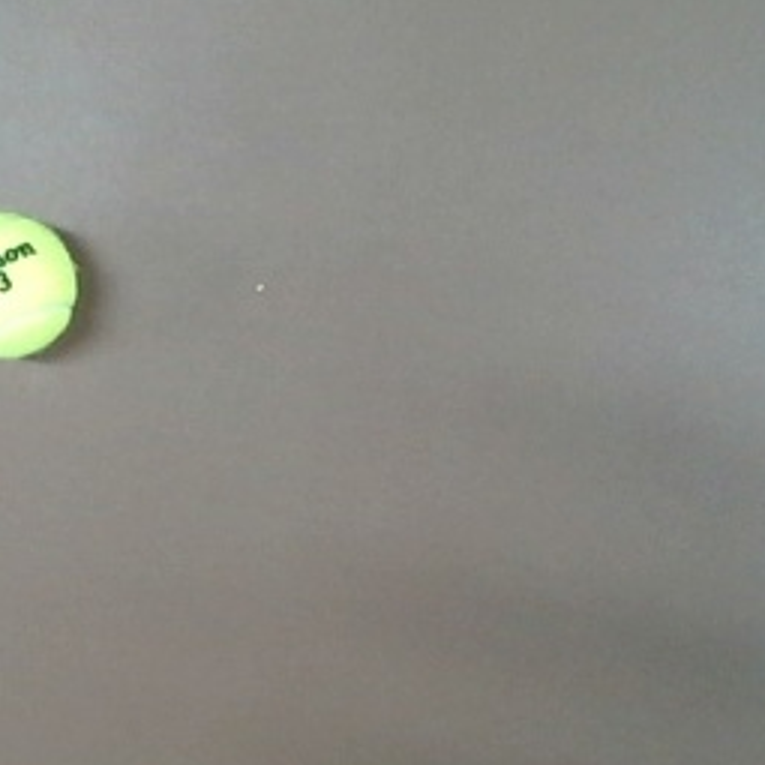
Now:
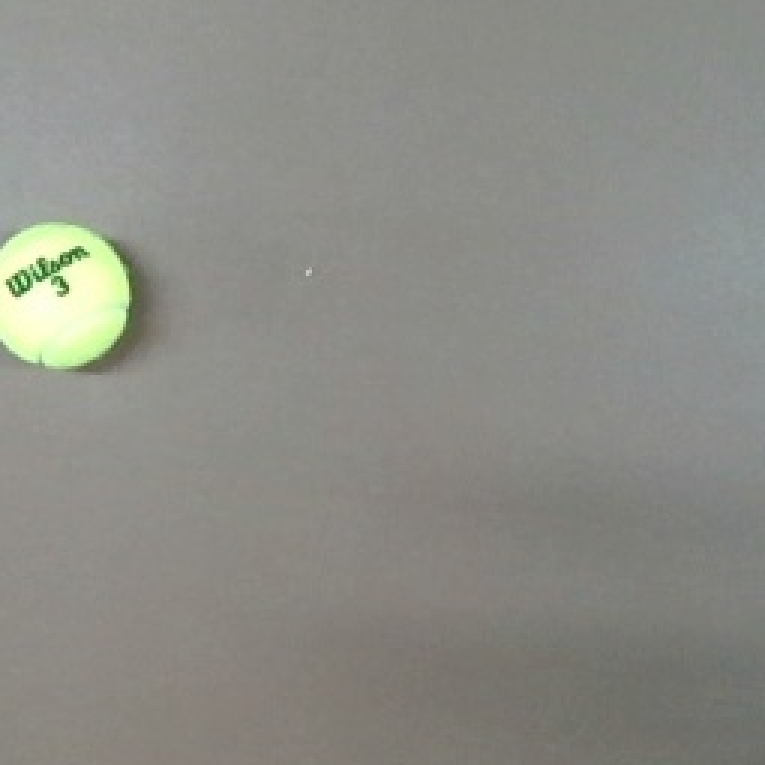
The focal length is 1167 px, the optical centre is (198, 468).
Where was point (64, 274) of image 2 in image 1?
[8, 270]
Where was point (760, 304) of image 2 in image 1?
[703, 375]
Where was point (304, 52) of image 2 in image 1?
[280, 65]
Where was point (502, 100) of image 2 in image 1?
[474, 138]
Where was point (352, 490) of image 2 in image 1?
[276, 507]
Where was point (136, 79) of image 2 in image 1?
[109, 71]
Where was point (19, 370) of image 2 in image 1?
out of view
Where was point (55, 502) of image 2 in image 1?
out of view
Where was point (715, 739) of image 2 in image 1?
out of view
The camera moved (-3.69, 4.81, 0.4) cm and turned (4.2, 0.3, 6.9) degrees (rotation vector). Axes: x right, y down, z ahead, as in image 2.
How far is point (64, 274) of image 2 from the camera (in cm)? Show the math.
Same point in image 1: (8, 270)
Lens distortion: small
Corrected for the turn = (8, 270) rotated by (-4.2, -0.3, -6.9) degrees = (-14, 381)
Disparity in y = 381 - 274 = 107 px
Pixels from centre = 381 - 468 = -87 px
Depth = (focal length * move down - pixels from centre * move ahead) / disparity = (1167 * 4.81 - (-87) * 0.4) / 107 = (5613.27 - (-34.8)) / 107 = 5648.07 / 107 = 52.8 cm
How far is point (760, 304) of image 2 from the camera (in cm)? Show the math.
Same point in image 1: (703, 375)
Lens distortion: small
Corrected for the turn = (703, 375) rotated by (-4.2, -0.3, -6.9) degrees = (684, 402)
Disparity in y = 402 - 304 = 98 px
Pixels from centre = 402 - 468 = -66 px
Depth = (focal length * move down - pixels from centre * move ahead) / disparity = (1167 * 4.81 - (-66) * 0.4) / 98 = (5613.27 - (-26.4)) / 98 = 5639.67 / 98 = 57.5 cm
